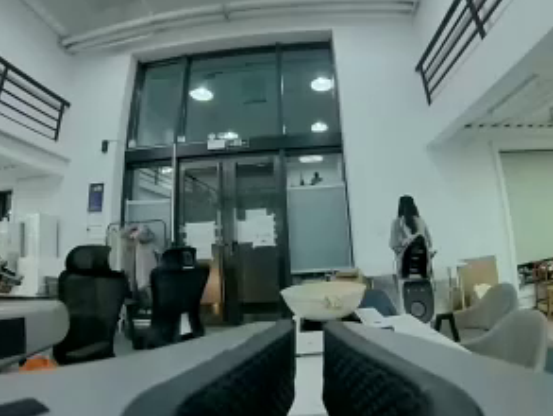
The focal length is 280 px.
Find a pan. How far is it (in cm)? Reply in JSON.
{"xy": [325, 299], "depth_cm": 75.4}
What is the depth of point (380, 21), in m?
4.280
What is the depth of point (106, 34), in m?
3.869
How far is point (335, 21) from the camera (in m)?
4.291
